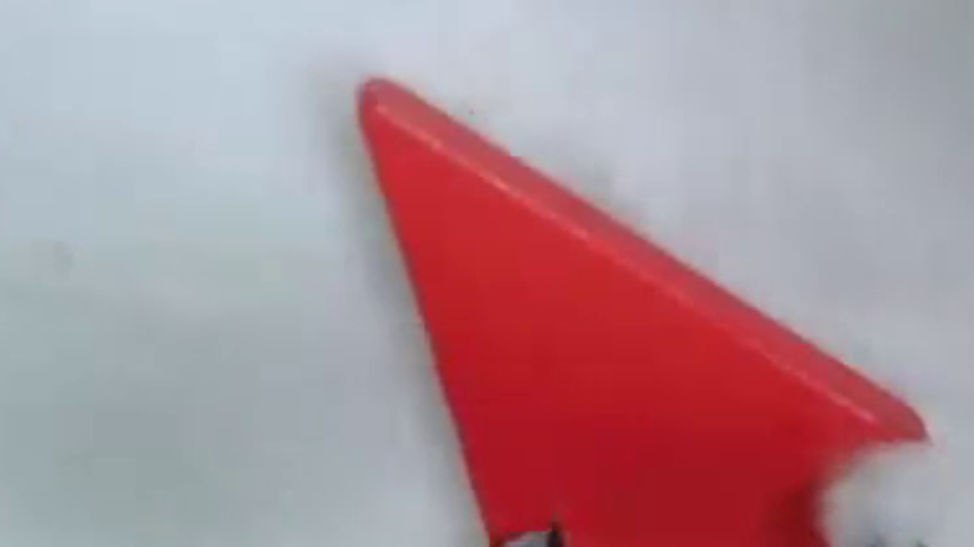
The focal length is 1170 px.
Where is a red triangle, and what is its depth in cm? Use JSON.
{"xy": [631, 410], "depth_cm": 12.1}
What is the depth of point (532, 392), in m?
0.121
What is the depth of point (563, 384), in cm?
12.1
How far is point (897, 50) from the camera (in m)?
0.114
